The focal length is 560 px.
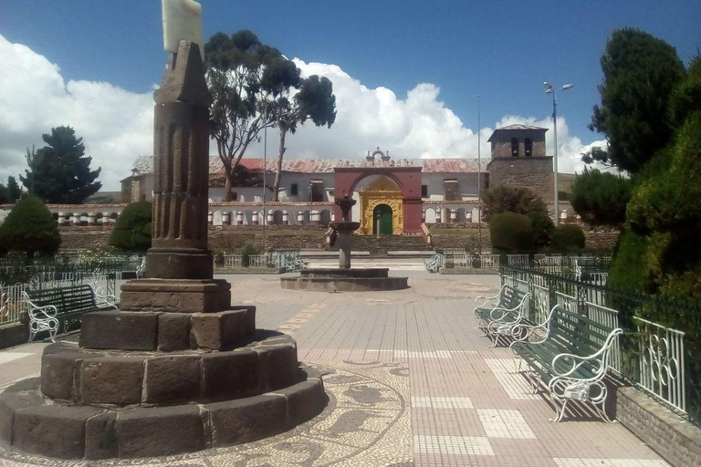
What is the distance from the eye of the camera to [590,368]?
4.88 meters

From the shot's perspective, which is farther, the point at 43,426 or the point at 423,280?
the point at 423,280

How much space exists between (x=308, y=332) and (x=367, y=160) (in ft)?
133

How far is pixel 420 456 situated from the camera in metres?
4.00

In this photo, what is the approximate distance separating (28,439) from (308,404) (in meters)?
2.10

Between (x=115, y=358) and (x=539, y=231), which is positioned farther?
(x=539, y=231)

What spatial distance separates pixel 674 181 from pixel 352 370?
12.6 ft

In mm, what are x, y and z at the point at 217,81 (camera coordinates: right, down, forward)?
(-10210, -11683, 43406)

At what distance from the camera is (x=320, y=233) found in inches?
1625

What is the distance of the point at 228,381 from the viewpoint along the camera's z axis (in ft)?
14.6

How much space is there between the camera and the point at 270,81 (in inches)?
1766

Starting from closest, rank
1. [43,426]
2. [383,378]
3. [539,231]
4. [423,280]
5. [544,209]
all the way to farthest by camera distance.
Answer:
[43,426] < [383,378] < [423,280] < [539,231] < [544,209]

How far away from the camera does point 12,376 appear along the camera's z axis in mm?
6324

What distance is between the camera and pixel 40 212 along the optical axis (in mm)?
20266

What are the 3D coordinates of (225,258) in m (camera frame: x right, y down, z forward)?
(-5.44, 1.10, 24.67)

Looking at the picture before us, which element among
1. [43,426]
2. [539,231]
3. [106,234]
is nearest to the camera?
[43,426]

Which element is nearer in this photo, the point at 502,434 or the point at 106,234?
the point at 502,434

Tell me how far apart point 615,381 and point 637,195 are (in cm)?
169

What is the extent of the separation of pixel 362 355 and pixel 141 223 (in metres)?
21.2

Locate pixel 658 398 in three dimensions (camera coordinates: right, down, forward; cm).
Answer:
(234, 125, 428)

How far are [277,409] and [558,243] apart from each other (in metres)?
24.7

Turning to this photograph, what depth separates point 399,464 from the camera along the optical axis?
3855 millimetres

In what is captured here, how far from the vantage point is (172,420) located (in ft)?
13.2
